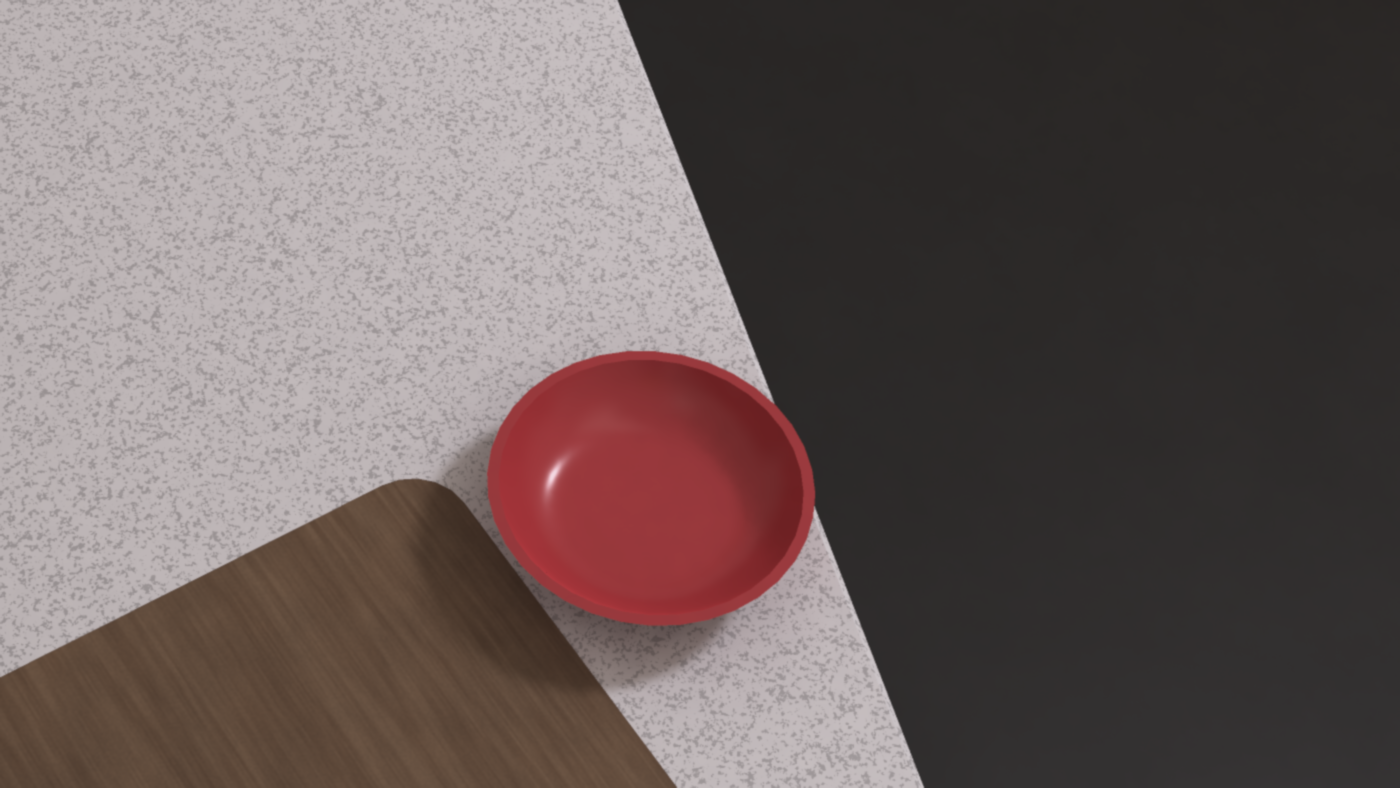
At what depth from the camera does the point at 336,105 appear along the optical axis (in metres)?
0.733

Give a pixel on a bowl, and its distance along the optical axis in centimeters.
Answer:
(651, 488), 66.2 centimeters

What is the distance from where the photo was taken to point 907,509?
1.468m

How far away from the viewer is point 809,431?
149.3 cm

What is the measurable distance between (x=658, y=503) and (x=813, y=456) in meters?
0.827

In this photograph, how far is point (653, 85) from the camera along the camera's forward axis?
5.384ft

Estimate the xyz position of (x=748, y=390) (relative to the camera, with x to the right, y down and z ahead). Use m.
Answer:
(0.013, -0.001, 0.667)

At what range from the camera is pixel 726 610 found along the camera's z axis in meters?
0.626

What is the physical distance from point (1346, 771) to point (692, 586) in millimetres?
850

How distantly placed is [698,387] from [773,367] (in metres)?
0.849

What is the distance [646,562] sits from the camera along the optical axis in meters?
0.649

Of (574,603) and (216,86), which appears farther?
(216,86)

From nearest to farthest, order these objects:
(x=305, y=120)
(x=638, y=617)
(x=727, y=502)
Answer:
(x=638, y=617)
(x=727, y=502)
(x=305, y=120)

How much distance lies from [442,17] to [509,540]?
0.199 metres

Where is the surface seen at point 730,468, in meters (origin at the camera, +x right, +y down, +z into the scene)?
(0.008, 0.020, 0.668)

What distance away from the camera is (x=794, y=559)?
2.091ft

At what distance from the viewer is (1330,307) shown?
1.594m

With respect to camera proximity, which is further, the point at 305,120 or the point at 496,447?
the point at 305,120
